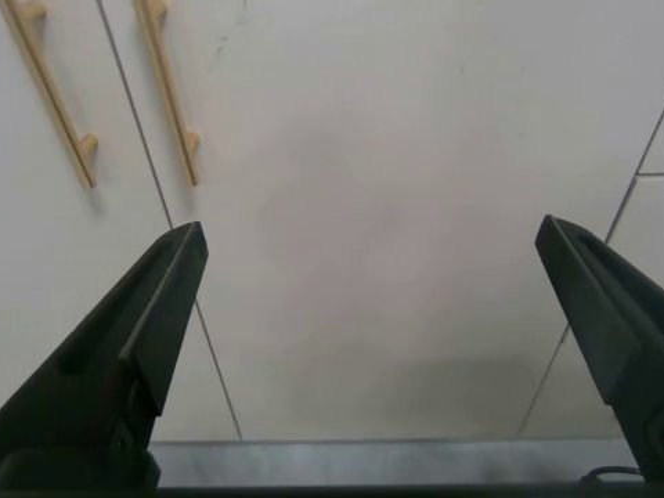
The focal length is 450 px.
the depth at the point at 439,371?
The point at 439,371 lies at roughly 54.4 cm from the camera.
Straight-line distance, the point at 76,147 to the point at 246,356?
Going straight from the point at 76,147 to the point at 246,356 covers 28.8 cm.
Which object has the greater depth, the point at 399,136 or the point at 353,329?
As for the point at 399,136 and the point at 353,329, the farther away is the point at 353,329.
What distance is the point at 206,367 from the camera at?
In this image, the depth of the point at 206,367 is roughly 53.6 cm.
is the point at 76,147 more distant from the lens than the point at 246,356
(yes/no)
no
